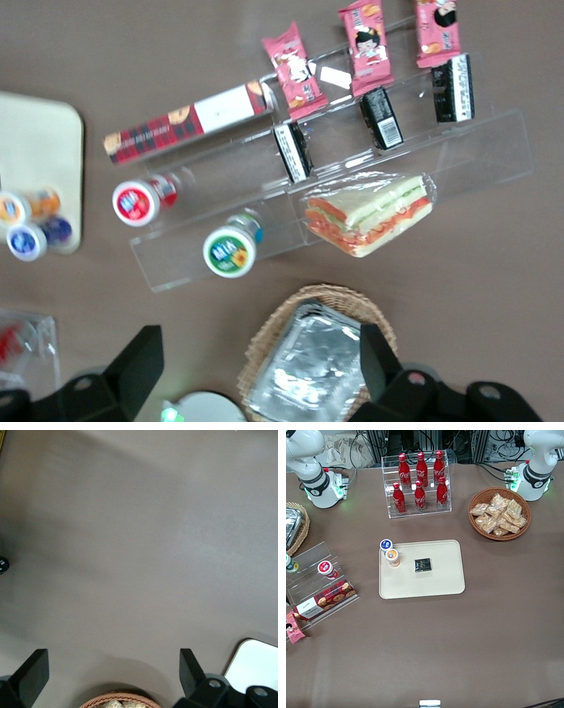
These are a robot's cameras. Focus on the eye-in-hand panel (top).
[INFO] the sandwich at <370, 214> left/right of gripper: Right
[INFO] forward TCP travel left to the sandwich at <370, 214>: 19.0 cm
